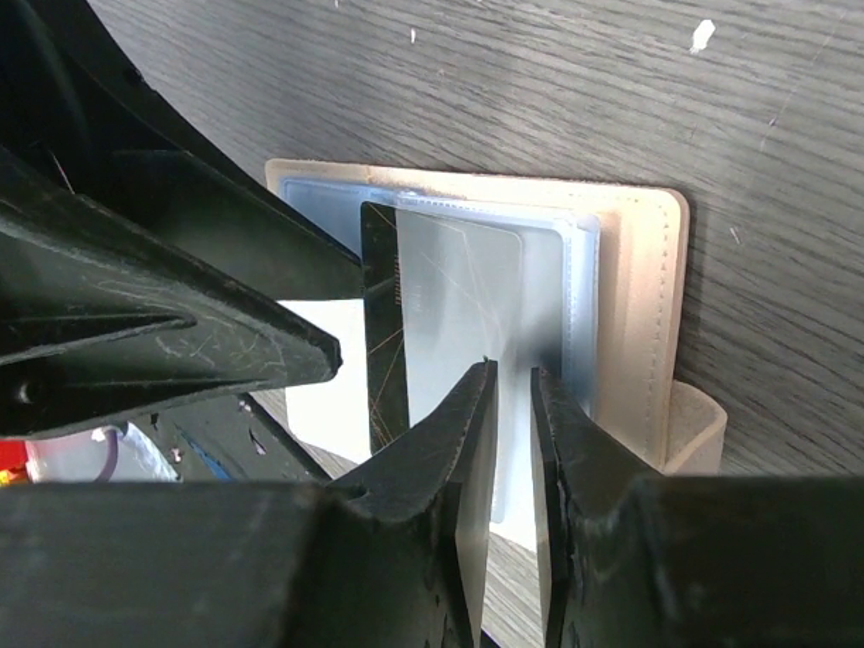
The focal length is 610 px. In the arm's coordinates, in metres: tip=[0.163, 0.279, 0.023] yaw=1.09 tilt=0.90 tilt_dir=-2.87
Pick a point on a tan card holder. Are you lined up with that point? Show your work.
Tan card holder: pixel (665, 420)
Spot straight below the gripper: (523, 373)
Offset right in the picture ≈ 0.038 m
Offset up in the picture ≈ -0.003 m
Picture right, in the arm's axes = (cos(yaw), sin(yaw)) = (cos(1.09), sin(1.09)) = (0.462, 0.887)
Picture up, in the arm's axes = (-sin(yaw), cos(yaw)) = (-0.887, 0.462)
Move = offset right · picture right + offset up · picture up = 0.038 · (0.462, 0.887) + (-0.003) · (-0.887, 0.462) = (0.020, 0.032) m
Goal = tip + move = (0.163, 0.279) + (0.020, 0.032) = (0.183, 0.311) m
Length of the move = √(0.020² + 0.032²) = 0.038 m
Lined up (within 0.02 m)? 0.038 ≥ 0.02, so no
